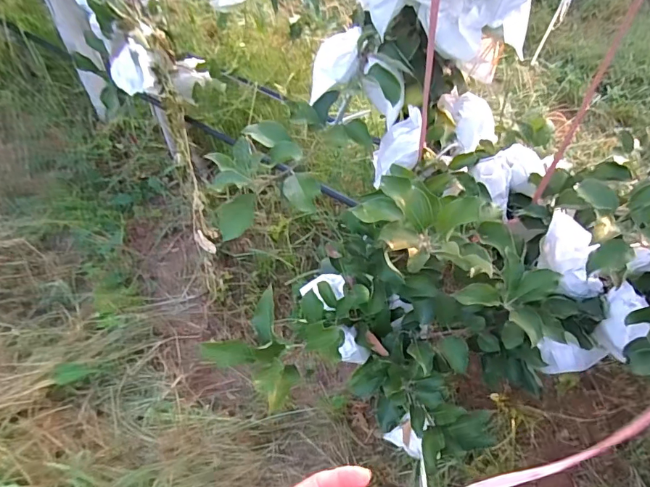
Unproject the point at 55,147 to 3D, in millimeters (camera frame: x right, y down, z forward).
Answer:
(-970, -347, 1711)

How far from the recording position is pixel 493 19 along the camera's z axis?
63.0cm

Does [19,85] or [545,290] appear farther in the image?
[19,85]

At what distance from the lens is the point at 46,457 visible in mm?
1099

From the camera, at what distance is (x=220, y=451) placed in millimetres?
1170

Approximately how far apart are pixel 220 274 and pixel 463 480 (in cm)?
83.8

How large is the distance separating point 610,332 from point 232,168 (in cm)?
61.3

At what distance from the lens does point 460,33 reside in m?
0.635

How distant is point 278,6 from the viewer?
3.781ft

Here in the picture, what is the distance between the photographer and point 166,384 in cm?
132.6

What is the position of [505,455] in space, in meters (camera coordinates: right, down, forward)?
(0.404, 0.473, 0.987)

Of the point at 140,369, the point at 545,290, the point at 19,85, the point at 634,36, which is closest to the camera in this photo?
the point at 545,290

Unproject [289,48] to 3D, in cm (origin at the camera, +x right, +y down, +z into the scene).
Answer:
(-9.4, -52.1, 121.9)

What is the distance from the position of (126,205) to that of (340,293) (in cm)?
99.1

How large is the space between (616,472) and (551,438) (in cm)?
14.5

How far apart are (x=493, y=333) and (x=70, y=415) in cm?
107.7

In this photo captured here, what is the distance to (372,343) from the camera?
762 mm

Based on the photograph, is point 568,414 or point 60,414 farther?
point 60,414

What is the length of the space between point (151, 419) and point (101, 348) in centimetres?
26.1

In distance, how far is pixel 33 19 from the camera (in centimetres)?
162.7

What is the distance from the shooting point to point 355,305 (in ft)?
2.500

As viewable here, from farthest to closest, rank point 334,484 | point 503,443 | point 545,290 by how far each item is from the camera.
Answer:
1. point 503,443
2. point 545,290
3. point 334,484

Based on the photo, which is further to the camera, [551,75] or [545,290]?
[551,75]
